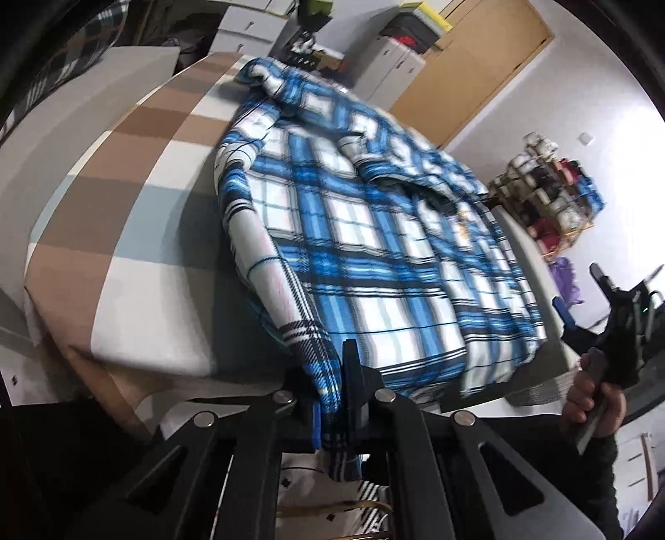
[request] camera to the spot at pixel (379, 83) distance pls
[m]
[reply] That's 1.128 m.
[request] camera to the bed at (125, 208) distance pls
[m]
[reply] That's 0.121 m.
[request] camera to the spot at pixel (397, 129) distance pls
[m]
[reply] That's 0.389 m.
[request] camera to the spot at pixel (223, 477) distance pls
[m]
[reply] That's 0.055 m.
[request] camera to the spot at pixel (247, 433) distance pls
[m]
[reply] That's 0.062 m.
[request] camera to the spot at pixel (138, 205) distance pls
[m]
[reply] That's 0.128 m.
